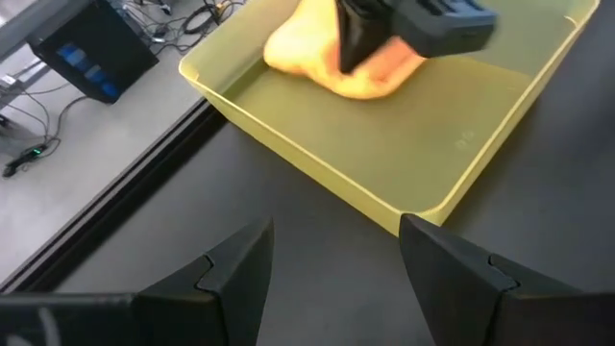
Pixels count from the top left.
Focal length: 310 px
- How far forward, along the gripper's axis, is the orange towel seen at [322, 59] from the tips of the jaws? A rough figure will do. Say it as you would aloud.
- Two hundred six millimetres
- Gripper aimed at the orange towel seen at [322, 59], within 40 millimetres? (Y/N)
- N
